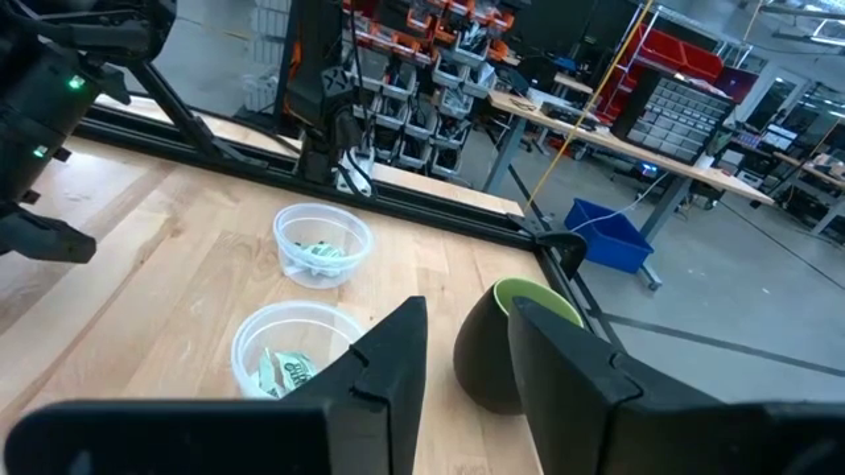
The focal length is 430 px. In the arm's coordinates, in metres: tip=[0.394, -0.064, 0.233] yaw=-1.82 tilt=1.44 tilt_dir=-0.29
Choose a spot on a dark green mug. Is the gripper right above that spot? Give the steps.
Dark green mug: at (482, 363)
Spot straight below the gripper: below the picture
Error right in the picture ≈ 0.096 m
Error up in the picture ≈ 0.181 m
Picture right, in the arm's axes = (cos(yaw), sin(yaw)) = (cos(-1.82), sin(-1.82)) = (-0.247, -0.969)
Picture up, in the arm's axes = (-sin(yaw), cos(yaw)) = (0.969, -0.247)
Move = error right × picture right + error up × picture up = 0.096 × (-0.247, -0.969) + 0.181 × (0.969, -0.247) = (0.152, -0.138) m
Target = tip + move = (0.394, -0.064) + (0.152, -0.138) = (0.546, -0.202) m
Distance to move = √(0.152² + (-0.138)²) = 0.205 m
Lined up (within 0.02 m)? 0.205 ≥ 0.02, so no
